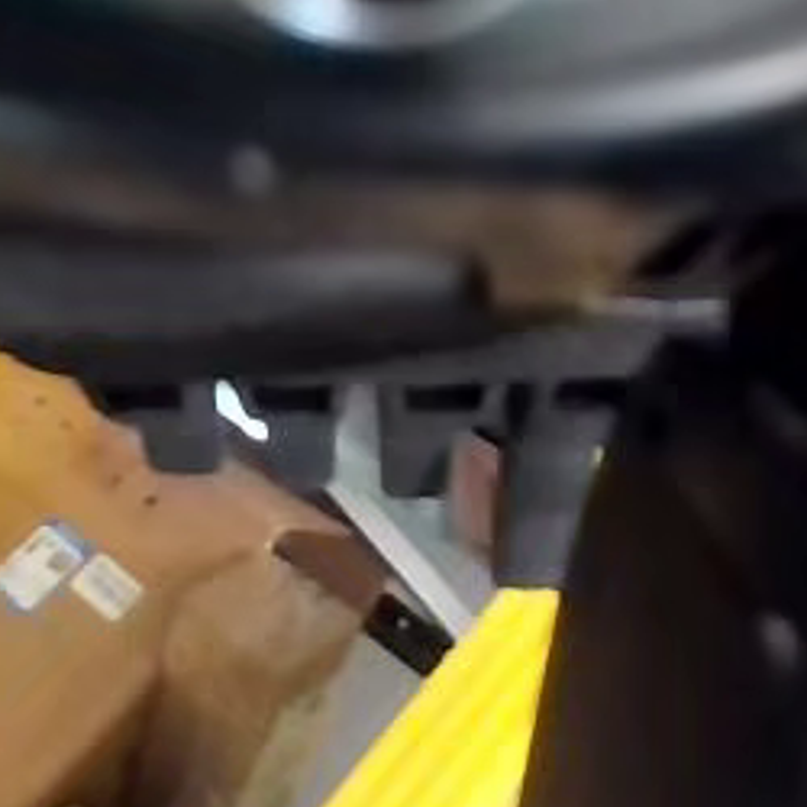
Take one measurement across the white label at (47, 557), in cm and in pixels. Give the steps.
Real span ≈ 5.6 cm
Endpoints: (7, 597), (71, 534)
Apparent span = √((71 − 7)² + (597 − 534)²) = 90 px
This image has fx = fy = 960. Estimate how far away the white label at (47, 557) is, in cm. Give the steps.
Distance from the camera = focal length × real span / apparent span = 960 × 5.6 / 90 = 59.7 cm
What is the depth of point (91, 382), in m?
0.092
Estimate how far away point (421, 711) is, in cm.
39.0
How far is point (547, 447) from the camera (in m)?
0.101
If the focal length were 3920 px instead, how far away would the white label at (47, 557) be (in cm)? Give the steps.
Distance from the camera = focal length × real span / apparent span = 3920 × 5.6 / 90 = 243.9 cm
